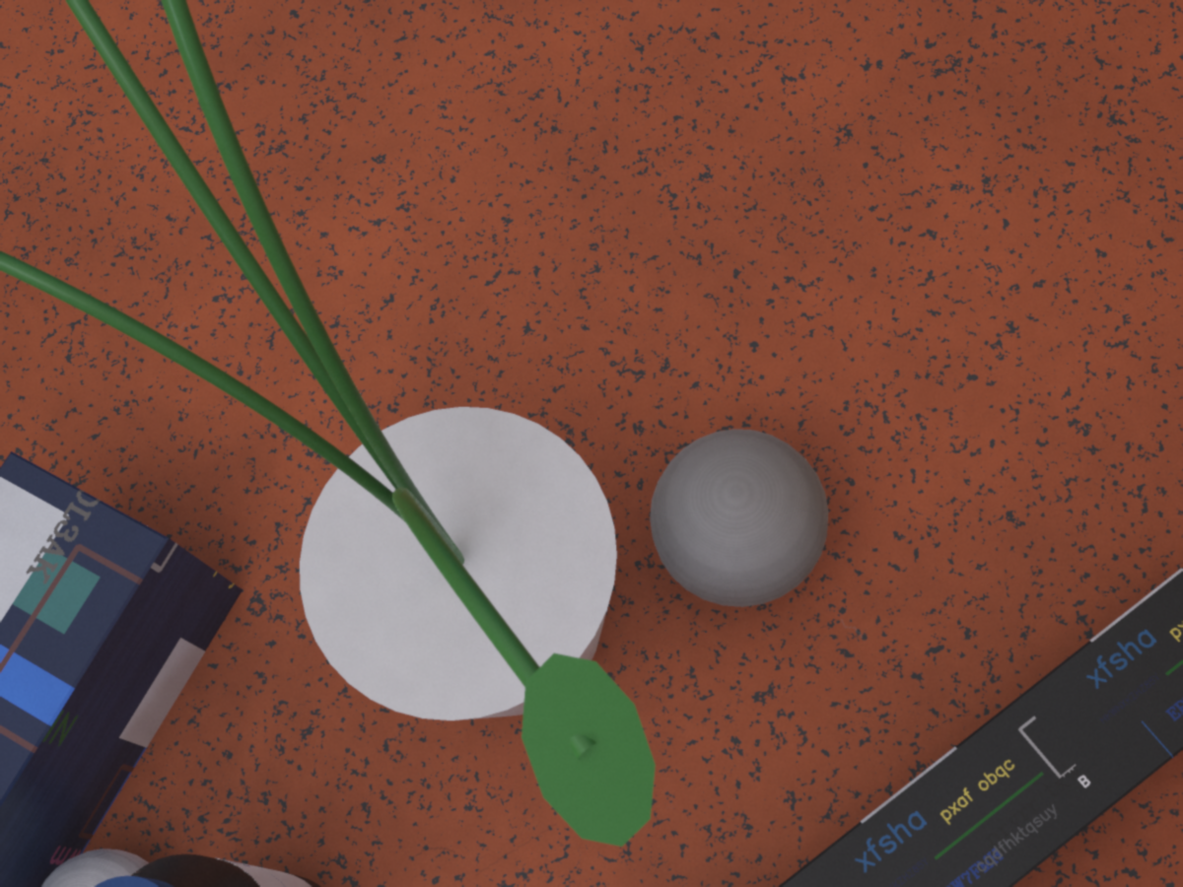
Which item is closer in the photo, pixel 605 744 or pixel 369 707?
pixel 605 744

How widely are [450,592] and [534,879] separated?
0.371ft

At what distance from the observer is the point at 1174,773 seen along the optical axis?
0.50 meters

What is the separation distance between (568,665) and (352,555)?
225mm

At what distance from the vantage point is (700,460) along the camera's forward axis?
500mm

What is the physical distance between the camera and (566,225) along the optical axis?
0.59m

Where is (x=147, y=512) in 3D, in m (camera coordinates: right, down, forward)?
(-0.158, 0.025, 0.573)

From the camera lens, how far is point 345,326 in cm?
58.6

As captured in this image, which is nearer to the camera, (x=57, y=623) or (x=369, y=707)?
(x=57, y=623)

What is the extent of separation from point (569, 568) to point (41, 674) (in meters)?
0.16

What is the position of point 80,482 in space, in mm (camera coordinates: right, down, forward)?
(-183, 14, 580)

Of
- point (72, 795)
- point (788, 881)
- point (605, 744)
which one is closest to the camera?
point (605, 744)

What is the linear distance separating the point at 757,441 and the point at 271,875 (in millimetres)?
196

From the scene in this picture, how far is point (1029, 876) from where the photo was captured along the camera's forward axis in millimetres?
499

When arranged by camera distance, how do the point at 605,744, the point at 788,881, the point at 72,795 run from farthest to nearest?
the point at 72,795 > the point at 788,881 > the point at 605,744

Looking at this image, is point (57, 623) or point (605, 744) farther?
point (57, 623)

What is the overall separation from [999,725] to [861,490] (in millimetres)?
100

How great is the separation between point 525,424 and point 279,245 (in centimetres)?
17.6

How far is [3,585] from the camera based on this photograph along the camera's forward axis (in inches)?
19.44

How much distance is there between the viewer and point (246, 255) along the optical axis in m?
0.35

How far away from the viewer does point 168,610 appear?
0.51 meters

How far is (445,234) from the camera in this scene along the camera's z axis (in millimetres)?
593

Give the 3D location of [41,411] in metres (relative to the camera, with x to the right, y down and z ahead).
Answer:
(-0.201, -0.012, 0.591)
